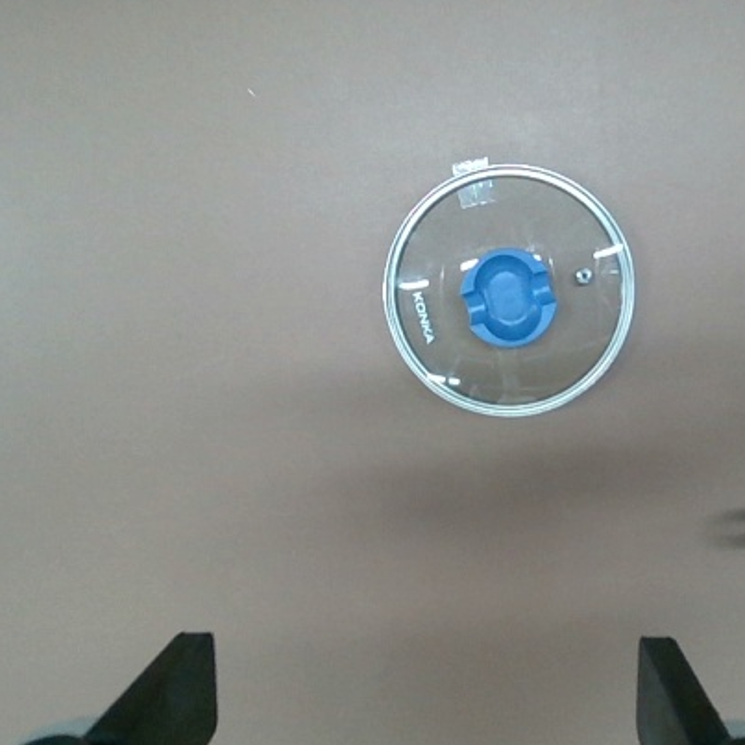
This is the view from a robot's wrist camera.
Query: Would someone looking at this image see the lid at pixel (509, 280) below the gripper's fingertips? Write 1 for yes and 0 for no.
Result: 0
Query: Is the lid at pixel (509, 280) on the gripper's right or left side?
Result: right
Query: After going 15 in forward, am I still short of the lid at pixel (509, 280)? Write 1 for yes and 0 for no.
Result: 0
